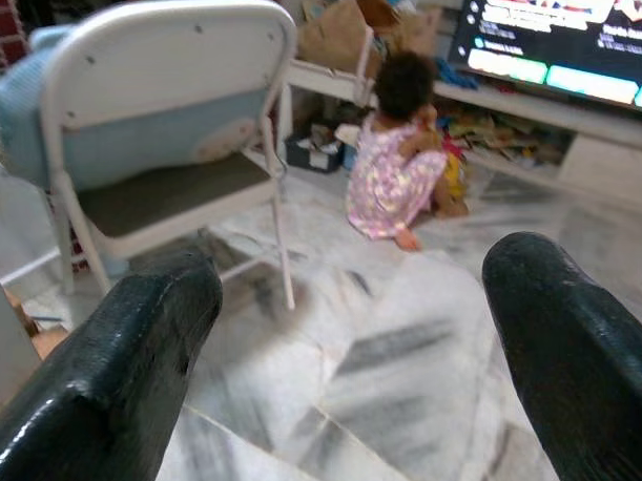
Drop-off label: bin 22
Does the seated person located at (393, 171) appear deeper in the image than point (262, 328)? -> Yep
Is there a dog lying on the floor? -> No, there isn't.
How far does point (208, 423) sit from the seated person located at (393, 171) (centimeters)? -> Estimated: 90 centimeters.
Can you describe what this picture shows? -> A small child in a pink patterned outfit is down on a marble floor facing a cluttered low shelf, with a white folding chair to the left and a lit screen at the upper right.
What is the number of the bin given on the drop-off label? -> Bin 22
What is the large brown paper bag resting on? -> A white shelf or bench.
Depth comparison between point (208, 423) and point (387, 234): which is farther? -> Point (387, 234) is the more distant one.
Could you figure out which of point (305, 431) and point (616, 19) is farther away? -> The farther one is point (616, 19).
